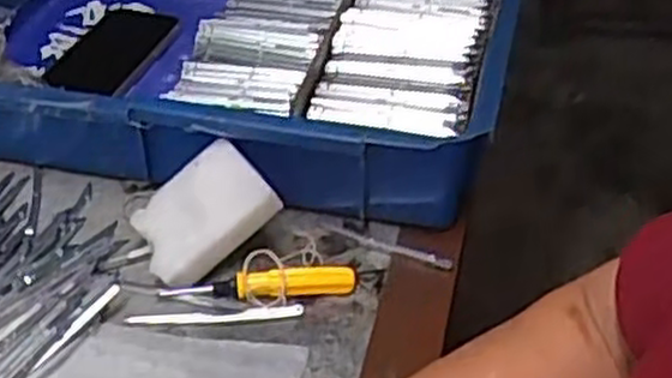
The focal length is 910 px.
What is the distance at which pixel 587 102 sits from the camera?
1.607m

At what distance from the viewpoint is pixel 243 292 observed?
1.747ft

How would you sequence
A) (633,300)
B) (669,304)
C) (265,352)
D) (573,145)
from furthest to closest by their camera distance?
1. (573,145)
2. (265,352)
3. (633,300)
4. (669,304)

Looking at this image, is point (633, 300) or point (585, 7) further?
point (585, 7)

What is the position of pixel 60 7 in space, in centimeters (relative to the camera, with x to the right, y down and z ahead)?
(-24.5, -16.2, 78.8)

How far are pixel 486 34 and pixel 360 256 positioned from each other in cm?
17.6

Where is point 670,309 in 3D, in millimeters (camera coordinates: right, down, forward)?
(108, 39, 322)

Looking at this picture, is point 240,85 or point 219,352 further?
point 240,85

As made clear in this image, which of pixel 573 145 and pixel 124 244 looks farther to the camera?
pixel 573 145

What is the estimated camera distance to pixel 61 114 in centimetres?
57.0

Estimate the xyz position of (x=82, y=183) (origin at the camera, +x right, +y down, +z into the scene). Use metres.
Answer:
(-0.176, -0.004, 0.617)

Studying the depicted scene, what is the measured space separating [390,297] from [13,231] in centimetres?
24.4

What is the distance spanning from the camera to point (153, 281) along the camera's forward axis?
0.537 meters

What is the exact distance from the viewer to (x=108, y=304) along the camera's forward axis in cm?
52.4

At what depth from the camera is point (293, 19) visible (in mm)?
675

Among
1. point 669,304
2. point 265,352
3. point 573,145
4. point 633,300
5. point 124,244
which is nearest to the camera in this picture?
point 669,304

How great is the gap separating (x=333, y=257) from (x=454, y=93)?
125 mm

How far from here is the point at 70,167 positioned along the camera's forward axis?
620mm

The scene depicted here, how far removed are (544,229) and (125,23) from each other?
2.785 ft

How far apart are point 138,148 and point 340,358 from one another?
0.633 ft

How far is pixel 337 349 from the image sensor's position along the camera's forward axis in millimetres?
508

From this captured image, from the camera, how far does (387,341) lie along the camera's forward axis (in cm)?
52.3

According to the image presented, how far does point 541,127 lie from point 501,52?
40.65 inches
